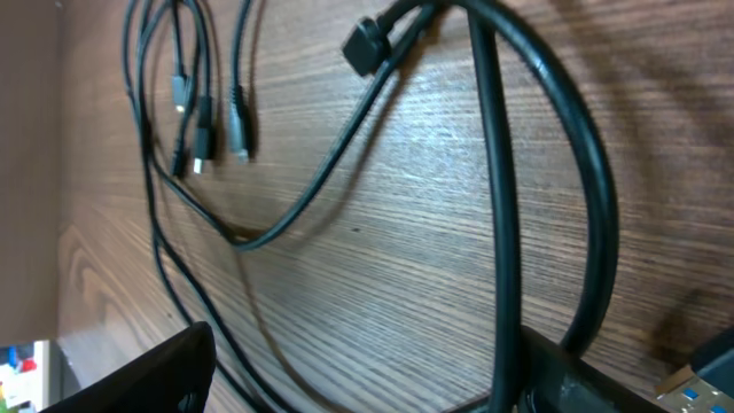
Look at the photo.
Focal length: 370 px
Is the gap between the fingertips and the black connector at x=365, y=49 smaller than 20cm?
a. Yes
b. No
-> a
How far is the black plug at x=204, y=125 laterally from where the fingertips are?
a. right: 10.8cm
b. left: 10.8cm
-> b
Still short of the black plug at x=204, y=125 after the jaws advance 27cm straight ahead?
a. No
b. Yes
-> a
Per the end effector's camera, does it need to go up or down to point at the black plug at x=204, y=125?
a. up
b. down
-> a
